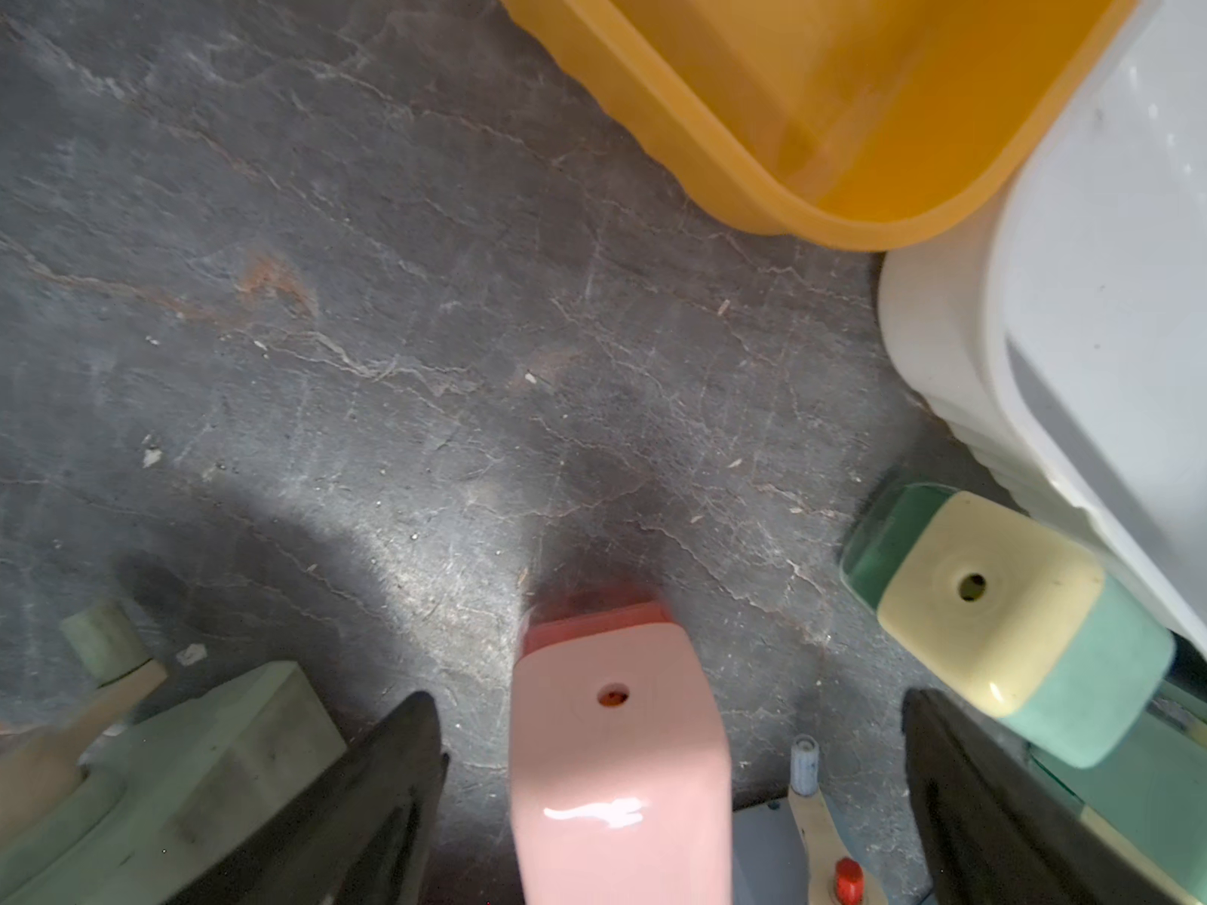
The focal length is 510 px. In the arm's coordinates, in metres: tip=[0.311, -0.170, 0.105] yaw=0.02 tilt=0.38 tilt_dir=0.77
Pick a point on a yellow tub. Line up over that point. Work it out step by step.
Yellow tub: pixel (837, 121)
Going straight down, the gripper lands at: (592, 533)
Error right in the picture ≈ 0.086 m
Error up in the picture ≈ 0.132 m
Picture right, in the arm's axes = (cos(yaw), sin(yaw)) = (cos(0.02), sin(0.02)) = (1.000, 0.020)
Picture up, in the arm's axes = (-sin(yaw), cos(yaw)) = (-0.020, 1.000)
Move = error right · picture right + error up · picture up = 0.086 · (1.000, 0.020) + 0.132 · (-0.020, 1.000) = (0.083, 0.134) m
New position = tip + move = (0.311, -0.170) + (0.083, 0.134) = (0.394, -0.036) m
Distance to move = √(0.083² + 0.134²) = 0.158 m
Already lined up (within 0.02 m)? 0.158 ≥ 0.02, so no
